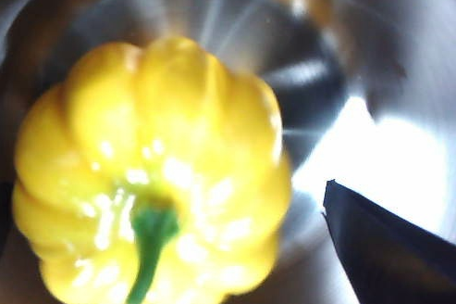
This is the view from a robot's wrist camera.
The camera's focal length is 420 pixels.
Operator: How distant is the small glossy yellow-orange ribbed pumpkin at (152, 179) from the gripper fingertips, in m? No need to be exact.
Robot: 0.03 meters
